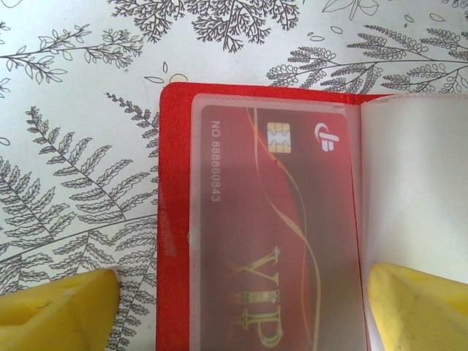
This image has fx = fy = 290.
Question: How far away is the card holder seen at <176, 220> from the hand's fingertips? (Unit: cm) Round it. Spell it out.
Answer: Three centimetres

